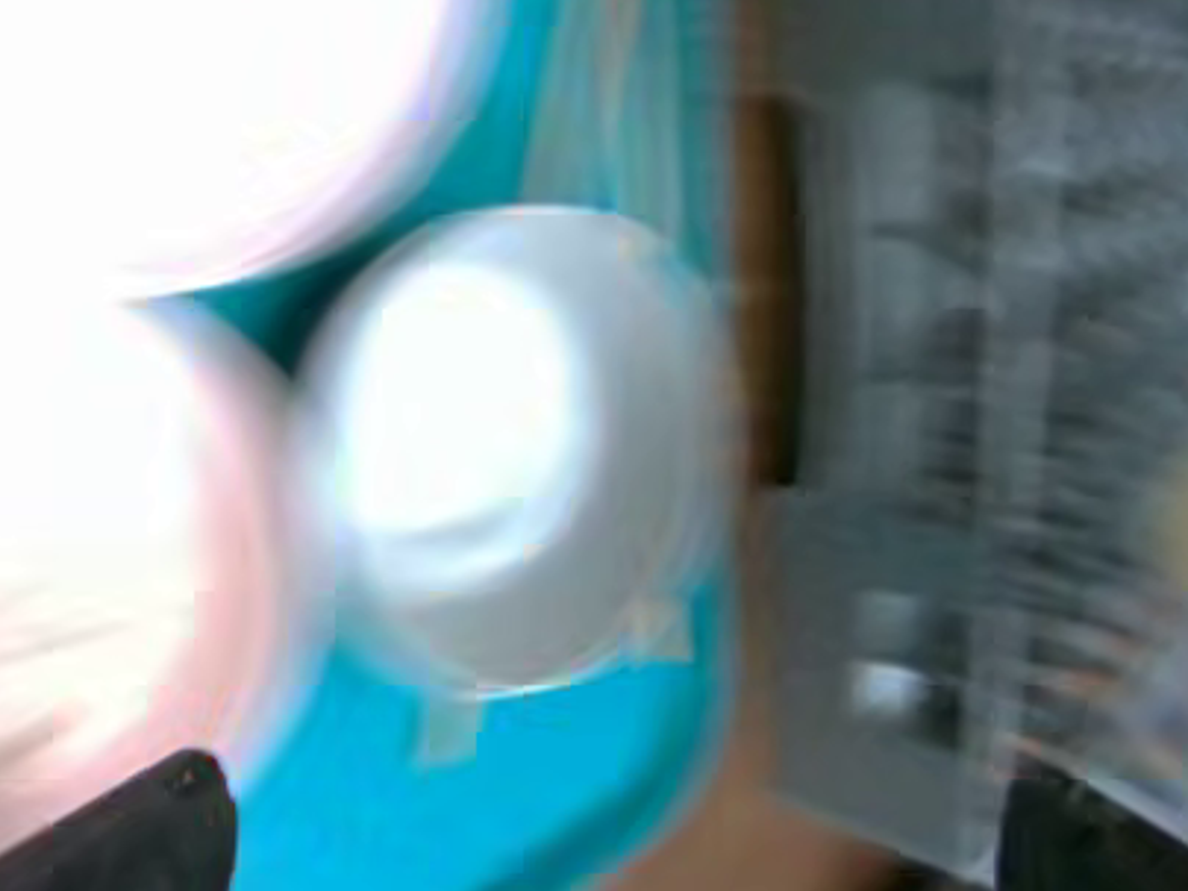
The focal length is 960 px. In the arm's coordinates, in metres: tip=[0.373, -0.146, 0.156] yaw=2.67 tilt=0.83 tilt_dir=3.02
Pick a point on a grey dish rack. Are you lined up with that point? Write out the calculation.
Grey dish rack: pixel (974, 327)
Spot straight below the gripper: (112, 527)
Gap right in the image ≈ 0.269 m
Gap up in the image ≈ 0.033 m
Image right, in the arm's axes = (cos(yaw), sin(yaw)) = (cos(2.67), sin(2.67)) = (-0.891, 0.454)
Image up, in the arm's axes = (-sin(yaw), cos(yaw)) = (-0.454, -0.891)
Move = gap right × image right + gap up × image up = 0.269 × (-0.891, 0.454) + 0.033 × (-0.454, -0.891) = (-0.255, 0.093) m
Goal = tip + move = (0.373, -0.146) + (-0.255, 0.093) = (0.118, -0.053) m
Distance to move = √((-0.255)² + 0.093²) = 0.271 m
Lined up (within 0.02 m)? 0.271 ≥ 0.02, so no
